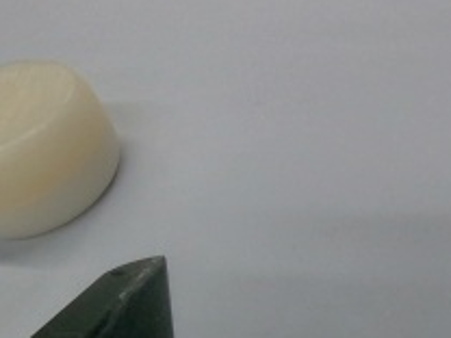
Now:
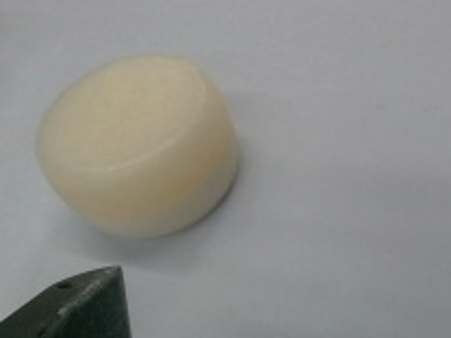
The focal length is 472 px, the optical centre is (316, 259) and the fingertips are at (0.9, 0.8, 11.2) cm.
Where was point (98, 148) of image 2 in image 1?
out of view
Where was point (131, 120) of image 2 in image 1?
out of view
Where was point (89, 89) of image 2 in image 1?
out of view
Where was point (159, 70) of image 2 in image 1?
[28, 72]
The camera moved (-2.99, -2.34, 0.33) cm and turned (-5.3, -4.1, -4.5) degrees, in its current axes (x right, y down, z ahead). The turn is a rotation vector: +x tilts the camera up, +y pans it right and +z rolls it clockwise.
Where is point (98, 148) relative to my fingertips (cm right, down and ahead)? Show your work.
In image 1: out of view, so can't triangulate
Depth ≈ 14.9 cm
Right of the camera = (x - centre x) * depth / focal length = (98 - 316) * 14.9 / 472 = -6.9 cm
Down from the camera = (y - centre y) * depth / focal length = (148 - 259) * 14.9 / 472 = -3.5 cm
Offset = (right, down, depth) - fingertips = (-6.9, -3.5, 14.9) - (0.9, 0.8, 11.2) = (-7.8, -4.3, 3.7) cm
Would the fingertips close on that exact spot? no
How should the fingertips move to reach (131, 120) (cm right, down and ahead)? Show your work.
In image 1: out of view, so can't triangulate
Depth ≈ 15.3 cm
Right of the camera = (x - centre x) * depth / focal length = (131 - 316) * 15.3 / 472 = -6.0 cm
Down from the camera = (y - centre y) * depth / focal length = (120 - 259) * 15.3 / 472 = -4.5 cm
Offset = (right, down, depth) - fingertips = (-6.0, -4.5, 15.3) - (0.9, 0.8, 11.2) = (-6.9, -5.3, 4.1) cm
Would the fingertips close on that exact spot? no
